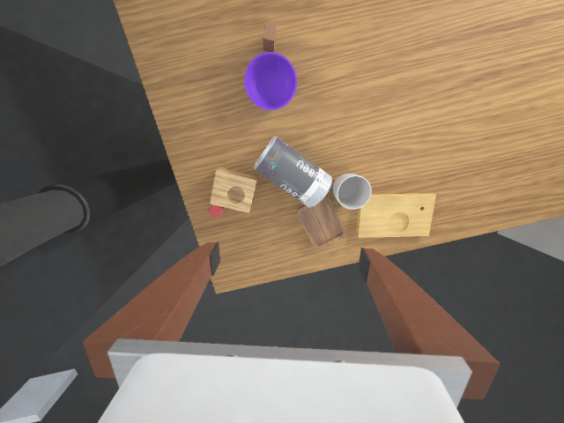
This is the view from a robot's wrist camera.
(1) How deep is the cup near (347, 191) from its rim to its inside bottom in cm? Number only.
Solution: 5.1
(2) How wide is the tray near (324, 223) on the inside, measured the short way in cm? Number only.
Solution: 5.6
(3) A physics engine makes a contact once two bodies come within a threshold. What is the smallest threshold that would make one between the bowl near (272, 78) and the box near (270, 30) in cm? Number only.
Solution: 0.8
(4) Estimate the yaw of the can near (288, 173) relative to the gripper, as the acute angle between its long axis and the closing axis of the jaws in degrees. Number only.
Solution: 34
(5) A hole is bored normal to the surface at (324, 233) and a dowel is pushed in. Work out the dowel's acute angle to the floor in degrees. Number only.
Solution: 90
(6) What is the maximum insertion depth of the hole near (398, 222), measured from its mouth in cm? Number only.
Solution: 0.5
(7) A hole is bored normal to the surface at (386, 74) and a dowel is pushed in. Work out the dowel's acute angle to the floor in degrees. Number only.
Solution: 90
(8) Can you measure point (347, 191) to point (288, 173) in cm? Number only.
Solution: 13.9
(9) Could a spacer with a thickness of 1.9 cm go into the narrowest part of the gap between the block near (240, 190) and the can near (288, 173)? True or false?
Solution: False.
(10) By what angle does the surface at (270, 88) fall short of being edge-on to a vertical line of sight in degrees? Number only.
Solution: 90
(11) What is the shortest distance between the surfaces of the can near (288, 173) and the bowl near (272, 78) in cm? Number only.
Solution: 4.0
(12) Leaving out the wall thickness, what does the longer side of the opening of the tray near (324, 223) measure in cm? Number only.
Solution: 8.0
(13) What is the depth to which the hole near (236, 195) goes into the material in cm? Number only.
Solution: 1.5
